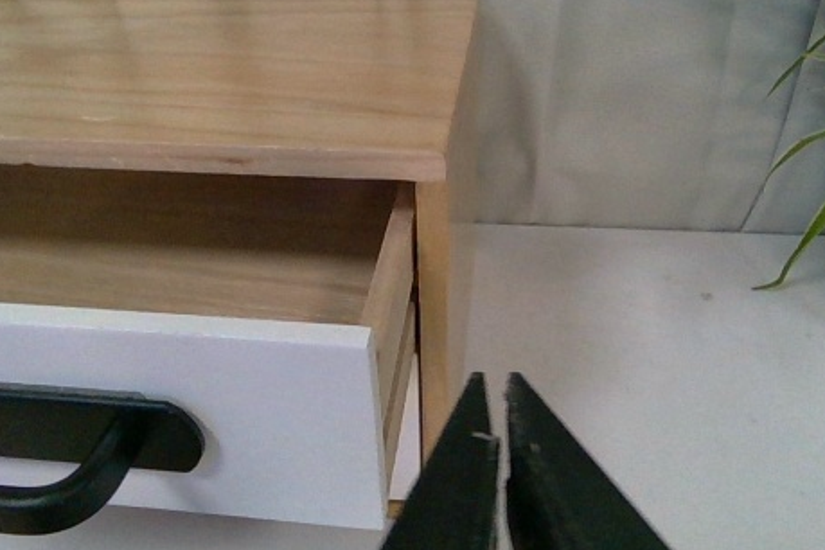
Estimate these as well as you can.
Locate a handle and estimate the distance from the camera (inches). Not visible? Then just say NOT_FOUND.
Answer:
(27, 446), 8.5 inches
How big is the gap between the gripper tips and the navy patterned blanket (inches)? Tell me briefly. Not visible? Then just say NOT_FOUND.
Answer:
NOT_FOUND
